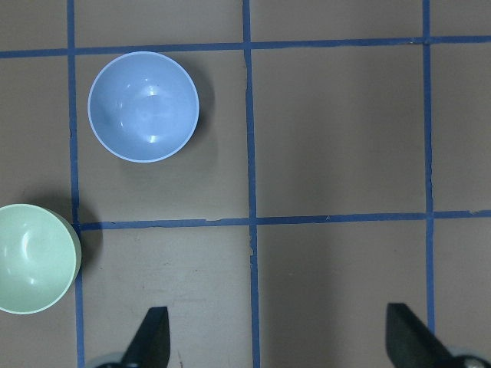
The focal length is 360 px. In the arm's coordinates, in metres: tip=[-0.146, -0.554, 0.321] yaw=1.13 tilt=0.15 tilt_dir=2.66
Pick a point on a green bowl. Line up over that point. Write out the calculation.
Green bowl: at (30, 259)
Spot straight below the gripper: (257, 237)
Gap right in the image: about -0.309 m
Gap up in the image: about -0.025 m
Image right, in the arm's axes = (cos(yaw), sin(yaw)) = (cos(1.13), sin(1.13)) = (0.427, 0.904)
Image up, in the arm's axes = (-sin(yaw), cos(yaw)) = (-0.904, 0.427)
Move = gap right * image right + gap up * image up = -0.309 * (0.427, 0.904) + (-0.025) * (-0.904, 0.427) = (-0.109, -0.290) m
New position = tip + move = (-0.146, -0.554) + (-0.109, -0.290) = (-0.255, -0.844) m
Distance to move = sqrt((-0.109)^2 + (-0.290)^2) = 0.310 m
Lined up already (within 0.02 m)? 0.310 >= 0.02, so no
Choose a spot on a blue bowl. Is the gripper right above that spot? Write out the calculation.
Blue bowl: at (143, 105)
Spot straight below the gripper: (257, 237)
Gap right in the image: about -0.152 m
Gap up in the image: about 0.181 m
Image right, in the arm's axes = (cos(yaw), sin(yaw)) = (cos(1.13), sin(1.13)) = (0.427, 0.904)
Image up, in the arm's axes = (-sin(yaw), cos(yaw)) = (-0.904, 0.427)
Move = gap right * image right + gap up * image up = -0.152 * (0.427, 0.904) + 0.181 * (-0.904, 0.427) = (-0.229, -0.060) m
New position = tip + move = (-0.146, -0.554) + (-0.229, -0.060) = (-0.375, -0.614) m
Distance to move = sqrt((-0.229)^2 + (-0.060)^2) = 0.237 m
Lined up (within 0.02 m)? 0.237 >= 0.02, so no
